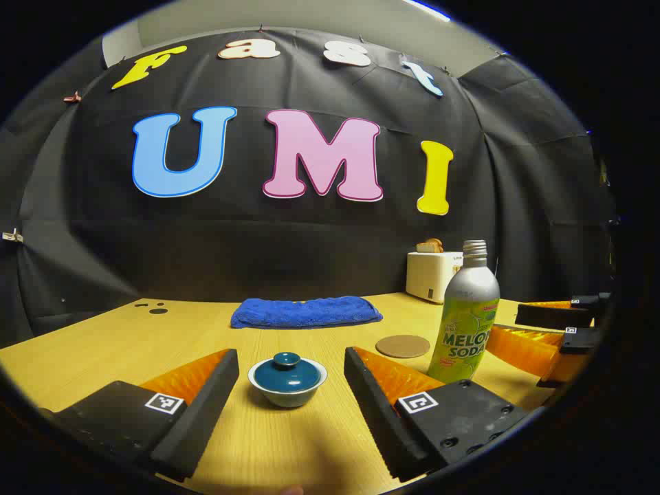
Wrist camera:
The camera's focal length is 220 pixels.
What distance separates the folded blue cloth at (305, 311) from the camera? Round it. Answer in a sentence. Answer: It's about 50 cm away.
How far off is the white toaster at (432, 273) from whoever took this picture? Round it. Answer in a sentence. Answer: The depth is 62 cm.
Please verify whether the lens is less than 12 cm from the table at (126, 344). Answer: no
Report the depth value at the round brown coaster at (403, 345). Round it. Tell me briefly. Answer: Around 33 cm.
